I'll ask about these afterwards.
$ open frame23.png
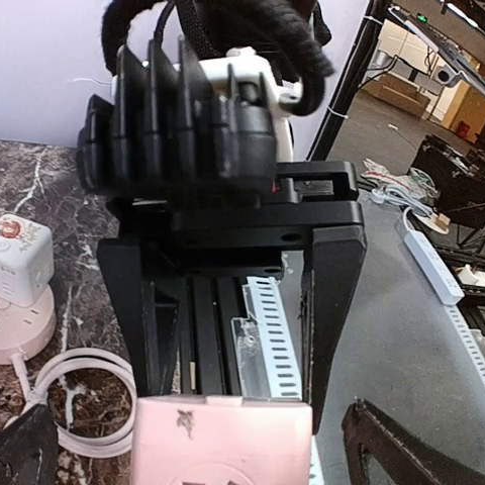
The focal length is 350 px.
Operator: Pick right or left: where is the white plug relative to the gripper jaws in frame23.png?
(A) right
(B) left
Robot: (B) left
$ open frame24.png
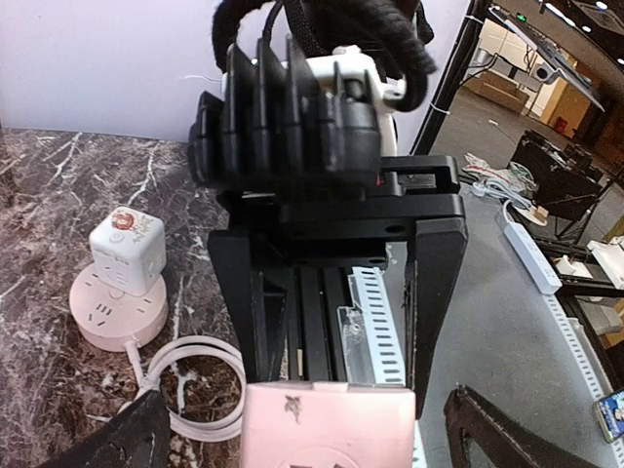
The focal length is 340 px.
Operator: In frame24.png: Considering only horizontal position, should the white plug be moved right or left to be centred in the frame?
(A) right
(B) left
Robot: (A) right
